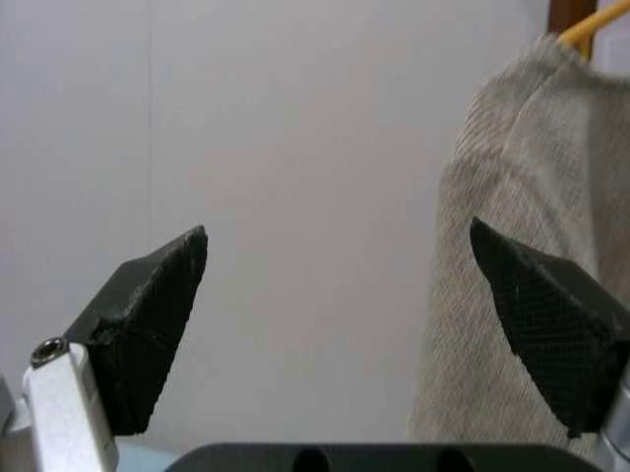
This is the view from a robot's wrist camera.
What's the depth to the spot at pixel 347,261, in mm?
597 mm.
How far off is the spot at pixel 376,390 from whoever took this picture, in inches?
24.0 in.
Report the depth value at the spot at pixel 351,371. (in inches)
24.3 in.
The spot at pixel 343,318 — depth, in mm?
610 mm.
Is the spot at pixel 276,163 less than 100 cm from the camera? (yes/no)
Yes.
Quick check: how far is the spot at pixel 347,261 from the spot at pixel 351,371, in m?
0.162 m.
